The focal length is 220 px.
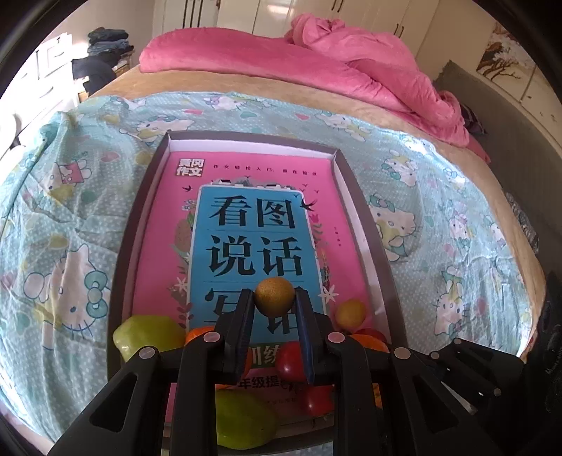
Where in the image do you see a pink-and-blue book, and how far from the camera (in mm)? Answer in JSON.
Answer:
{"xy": [253, 225], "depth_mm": 205}

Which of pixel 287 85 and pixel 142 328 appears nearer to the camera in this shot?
pixel 142 328

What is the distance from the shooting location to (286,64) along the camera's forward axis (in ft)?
1.583

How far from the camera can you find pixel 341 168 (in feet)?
0.845

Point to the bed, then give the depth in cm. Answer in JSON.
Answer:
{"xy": [439, 196], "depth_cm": 34.9}

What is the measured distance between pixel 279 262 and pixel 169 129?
259 millimetres

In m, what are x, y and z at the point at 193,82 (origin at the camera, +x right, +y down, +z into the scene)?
(-0.199, -0.377, 0.388)

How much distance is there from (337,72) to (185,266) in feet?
2.312

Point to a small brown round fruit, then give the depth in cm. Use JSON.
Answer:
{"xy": [275, 296], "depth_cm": 11.5}

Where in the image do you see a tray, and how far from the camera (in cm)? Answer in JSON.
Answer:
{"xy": [365, 225], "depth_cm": 21.4}

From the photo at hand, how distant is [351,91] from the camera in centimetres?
53.9

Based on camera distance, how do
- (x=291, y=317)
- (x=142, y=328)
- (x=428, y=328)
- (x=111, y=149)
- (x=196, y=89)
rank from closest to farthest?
(x=142, y=328)
(x=291, y=317)
(x=428, y=328)
(x=111, y=149)
(x=196, y=89)

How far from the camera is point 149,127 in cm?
26.2

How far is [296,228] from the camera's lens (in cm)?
21.4

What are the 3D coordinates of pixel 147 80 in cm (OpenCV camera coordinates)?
(-35.4, -43.8, 39.0)

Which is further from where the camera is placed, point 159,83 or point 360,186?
point 159,83

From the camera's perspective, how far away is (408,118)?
0.603m

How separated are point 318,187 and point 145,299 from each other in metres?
0.218

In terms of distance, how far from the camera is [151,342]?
0.102 metres

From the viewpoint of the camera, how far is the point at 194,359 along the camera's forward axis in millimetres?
64

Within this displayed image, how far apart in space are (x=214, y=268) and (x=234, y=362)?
0.369ft
